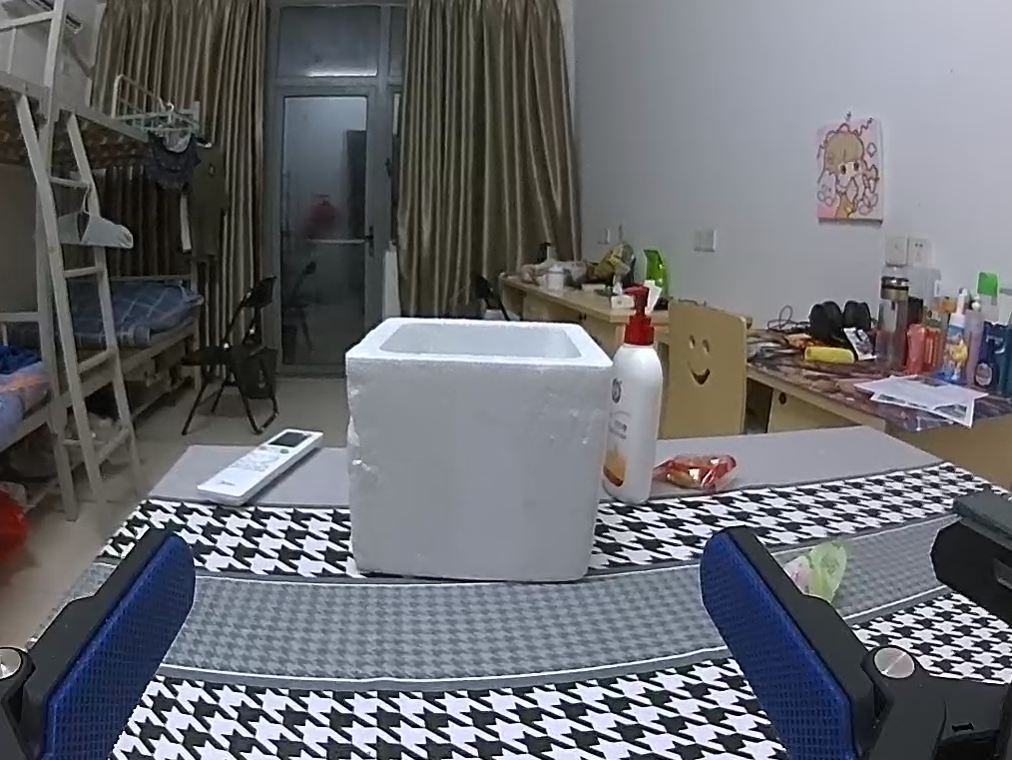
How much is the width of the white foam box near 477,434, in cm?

~16.8 cm

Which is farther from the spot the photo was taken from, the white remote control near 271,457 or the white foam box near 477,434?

The white remote control

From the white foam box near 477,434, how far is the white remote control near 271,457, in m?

~0.286 m

